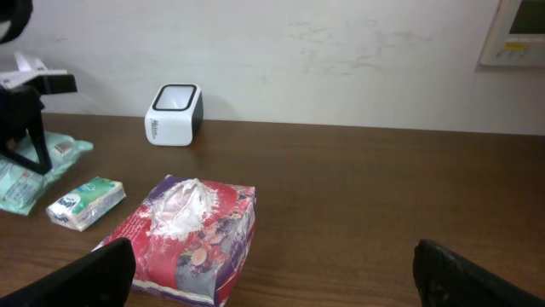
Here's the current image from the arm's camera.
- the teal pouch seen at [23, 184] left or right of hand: Left.
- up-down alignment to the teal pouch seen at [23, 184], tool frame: Down by 10.1 centimeters.
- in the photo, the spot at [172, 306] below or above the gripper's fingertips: Below.
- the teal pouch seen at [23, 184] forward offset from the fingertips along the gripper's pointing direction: 21.0 centimeters.
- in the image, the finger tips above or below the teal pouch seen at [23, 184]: Below.
